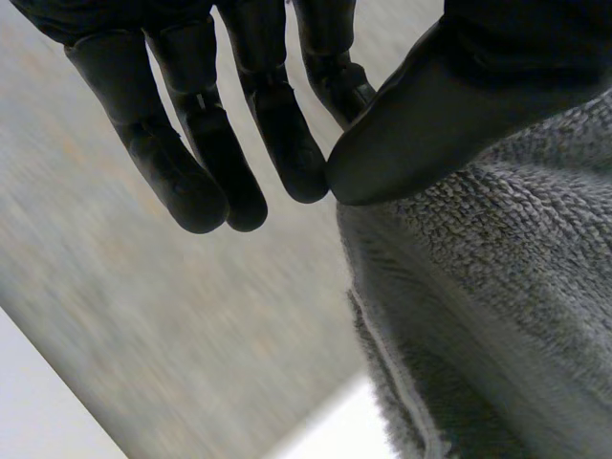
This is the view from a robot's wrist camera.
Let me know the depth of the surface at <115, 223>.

58.7 centimetres or so.

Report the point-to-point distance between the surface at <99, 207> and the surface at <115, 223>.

It's about 3.3 centimetres.

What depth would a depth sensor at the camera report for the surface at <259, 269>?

The camera is 61.4 centimetres from the surface at <259, 269>.

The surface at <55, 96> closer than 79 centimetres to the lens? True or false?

true

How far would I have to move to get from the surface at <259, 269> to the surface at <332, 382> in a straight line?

I'd say 22.1 centimetres.

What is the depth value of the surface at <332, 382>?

That's 61.6 centimetres.

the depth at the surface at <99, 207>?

Close to 58.4 centimetres.

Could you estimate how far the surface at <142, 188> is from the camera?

Around 59.5 centimetres.

